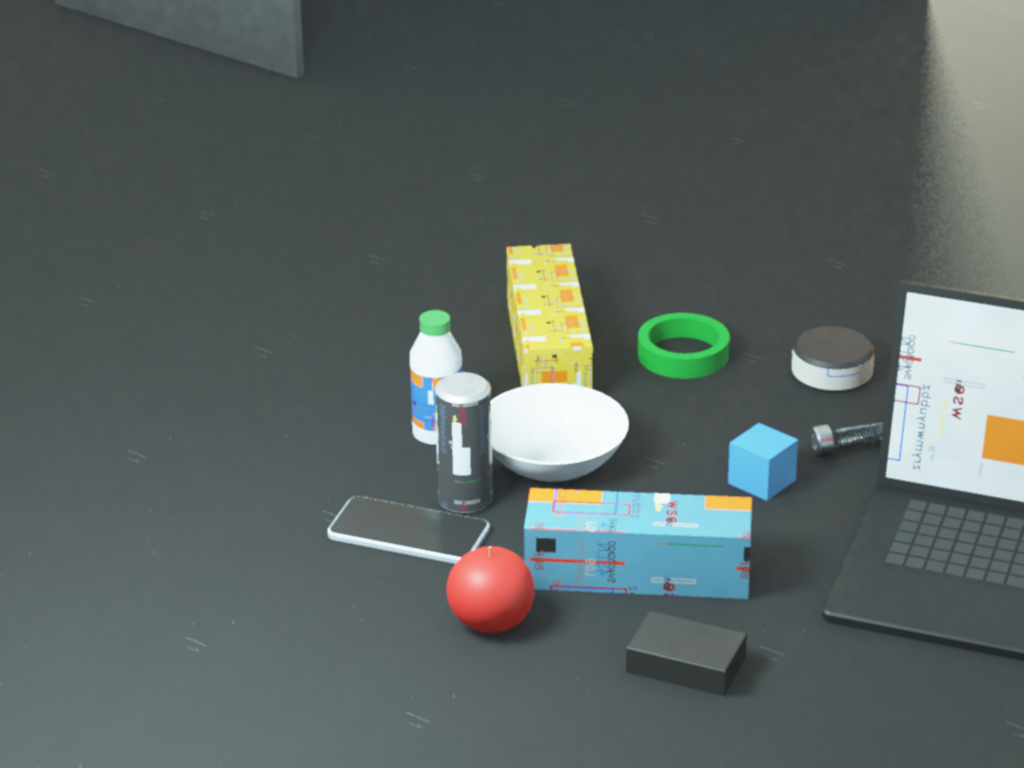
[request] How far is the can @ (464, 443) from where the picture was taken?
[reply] Roughly 8.5 feet
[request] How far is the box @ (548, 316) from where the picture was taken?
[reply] Roughly 9.2 feet
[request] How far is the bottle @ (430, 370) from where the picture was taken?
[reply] Roughly 8.8 feet
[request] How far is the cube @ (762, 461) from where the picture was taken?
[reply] Roughly 8.6 feet
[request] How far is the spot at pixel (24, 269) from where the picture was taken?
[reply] Roughly 10.1 feet
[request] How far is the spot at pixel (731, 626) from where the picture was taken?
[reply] Roughly 8.1 feet
